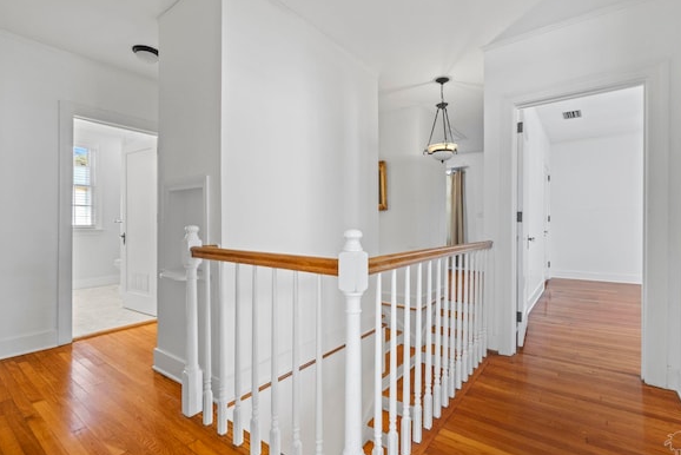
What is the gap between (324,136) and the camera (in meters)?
2.84

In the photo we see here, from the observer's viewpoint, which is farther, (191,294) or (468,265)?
(468,265)

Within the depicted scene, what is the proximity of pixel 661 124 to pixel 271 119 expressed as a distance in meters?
2.56

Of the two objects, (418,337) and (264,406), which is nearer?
(418,337)

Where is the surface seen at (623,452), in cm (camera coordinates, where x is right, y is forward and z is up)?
(135, 161, -107)

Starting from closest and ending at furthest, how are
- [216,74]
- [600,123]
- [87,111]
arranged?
[216,74], [87,111], [600,123]

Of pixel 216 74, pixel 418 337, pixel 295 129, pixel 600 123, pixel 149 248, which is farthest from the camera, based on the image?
pixel 600 123

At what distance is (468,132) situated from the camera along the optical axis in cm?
602

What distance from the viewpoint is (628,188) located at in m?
5.55

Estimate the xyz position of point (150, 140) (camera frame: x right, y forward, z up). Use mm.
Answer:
(-2108, 3891, 968)

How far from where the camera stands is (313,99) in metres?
2.73

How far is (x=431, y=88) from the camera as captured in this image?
13.2 ft

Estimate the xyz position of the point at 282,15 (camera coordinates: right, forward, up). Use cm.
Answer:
(-41, 243, 150)

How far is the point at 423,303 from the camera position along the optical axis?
4.24 meters

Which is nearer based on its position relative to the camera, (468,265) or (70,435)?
(70,435)

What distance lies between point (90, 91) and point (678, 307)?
4869mm

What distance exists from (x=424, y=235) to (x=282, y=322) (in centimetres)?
260

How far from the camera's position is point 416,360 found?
73.4 inches

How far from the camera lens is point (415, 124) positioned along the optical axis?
4.52 meters

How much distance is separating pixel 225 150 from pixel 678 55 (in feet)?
9.53

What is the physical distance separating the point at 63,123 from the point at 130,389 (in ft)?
7.65

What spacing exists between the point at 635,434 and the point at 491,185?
5.95 feet

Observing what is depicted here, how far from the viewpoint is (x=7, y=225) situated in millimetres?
2799
